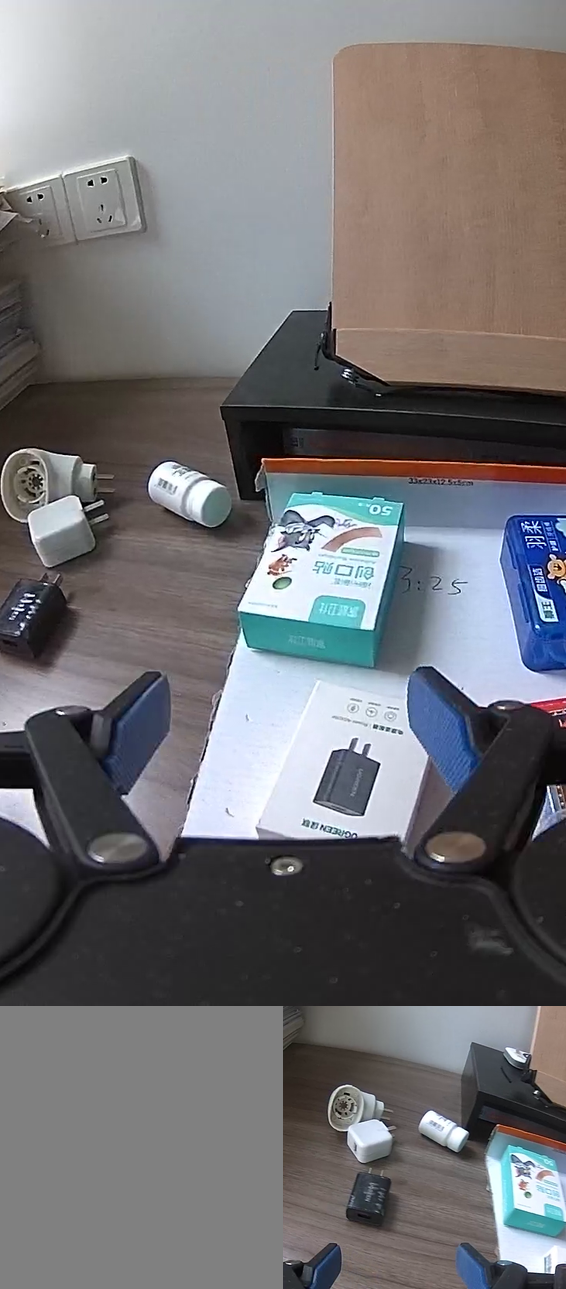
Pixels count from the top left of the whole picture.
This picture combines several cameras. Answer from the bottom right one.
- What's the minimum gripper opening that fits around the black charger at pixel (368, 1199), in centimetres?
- 3.4 centimetres
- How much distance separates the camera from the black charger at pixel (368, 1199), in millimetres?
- 255 millimetres
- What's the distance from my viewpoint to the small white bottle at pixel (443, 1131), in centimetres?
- 33.3 centimetres
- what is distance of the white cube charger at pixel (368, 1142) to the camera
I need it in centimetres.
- 29.6 centimetres
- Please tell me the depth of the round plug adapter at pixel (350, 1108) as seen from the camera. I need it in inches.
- 12.7 inches
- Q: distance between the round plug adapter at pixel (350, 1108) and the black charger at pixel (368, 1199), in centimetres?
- 12.8 centimetres
